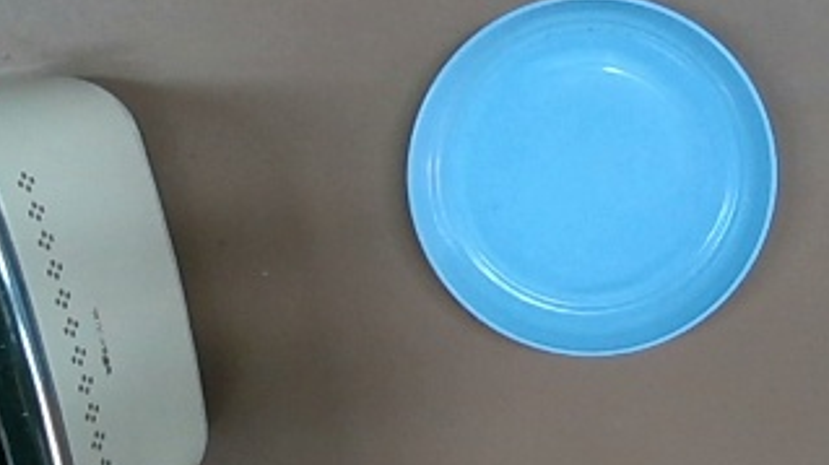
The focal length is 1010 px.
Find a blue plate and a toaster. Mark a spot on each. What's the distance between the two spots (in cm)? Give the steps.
Blue plate: at (591, 146), depth ≈ 55.5 cm
Toaster: at (1, 185), depth ≈ 41.0 cm
Offset across the image ≈ 25.7 cm
Depth offset = 55.5 - 41.0 = 14.5 cm
Distance = √(offset across the image² + depth offset²) = √(25.7² + 14.5²) = 29.5 cm
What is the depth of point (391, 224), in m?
0.574
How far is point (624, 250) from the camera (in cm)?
56.3
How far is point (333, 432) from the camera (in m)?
0.593
